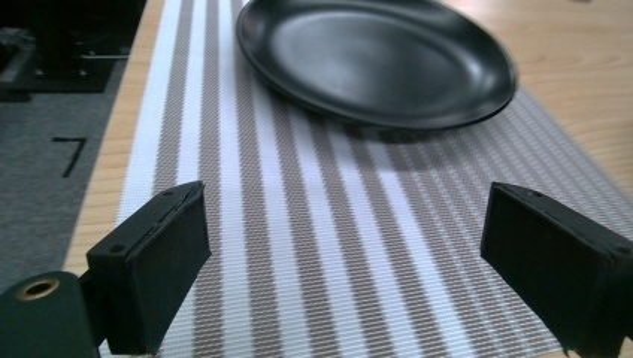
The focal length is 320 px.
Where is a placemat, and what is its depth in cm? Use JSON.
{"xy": [345, 272], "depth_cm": 15.0}
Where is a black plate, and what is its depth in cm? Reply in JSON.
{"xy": [382, 63], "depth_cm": 26.2}
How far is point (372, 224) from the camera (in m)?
0.17
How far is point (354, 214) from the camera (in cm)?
17.1
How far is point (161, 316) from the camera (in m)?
0.07
